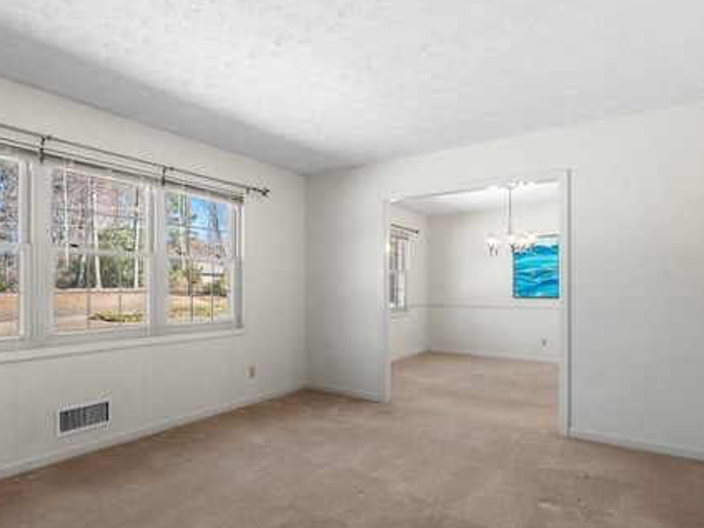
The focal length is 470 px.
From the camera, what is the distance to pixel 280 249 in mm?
5135

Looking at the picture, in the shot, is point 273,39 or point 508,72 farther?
point 508,72

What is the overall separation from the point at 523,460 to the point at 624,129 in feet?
8.55

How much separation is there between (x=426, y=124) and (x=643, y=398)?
2648 mm

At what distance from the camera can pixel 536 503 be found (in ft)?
9.13

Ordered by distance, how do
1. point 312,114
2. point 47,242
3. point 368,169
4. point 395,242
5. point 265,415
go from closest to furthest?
1. point 47,242
2. point 312,114
3. point 265,415
4. point 368,169
5. point 395,242

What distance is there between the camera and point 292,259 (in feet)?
17.4

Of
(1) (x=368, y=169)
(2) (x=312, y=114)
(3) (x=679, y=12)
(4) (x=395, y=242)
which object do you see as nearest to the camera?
(3) (x=679, y=12)

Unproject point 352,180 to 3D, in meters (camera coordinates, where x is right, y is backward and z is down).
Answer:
(-0.03, -5.25, -0.92)

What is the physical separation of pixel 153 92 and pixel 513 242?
5.41 metres

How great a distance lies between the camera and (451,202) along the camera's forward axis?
25.4 feet

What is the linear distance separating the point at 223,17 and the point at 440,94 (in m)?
1.64

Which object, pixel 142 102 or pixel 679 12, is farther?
pixel 142 102

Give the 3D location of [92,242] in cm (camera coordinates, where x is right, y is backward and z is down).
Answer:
(-195, -332, -16)

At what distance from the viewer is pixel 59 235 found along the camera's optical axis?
3.10 m

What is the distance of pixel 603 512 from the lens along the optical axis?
2.72 metres

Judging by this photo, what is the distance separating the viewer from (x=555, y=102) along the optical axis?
3581 millimetres

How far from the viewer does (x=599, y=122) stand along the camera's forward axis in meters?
4.01

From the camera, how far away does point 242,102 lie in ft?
10.9

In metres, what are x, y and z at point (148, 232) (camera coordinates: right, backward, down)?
(-1.70, -3.75, -0.26)

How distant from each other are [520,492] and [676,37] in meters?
2.65

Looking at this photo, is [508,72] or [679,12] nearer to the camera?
[679,12]

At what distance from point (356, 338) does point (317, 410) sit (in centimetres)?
95
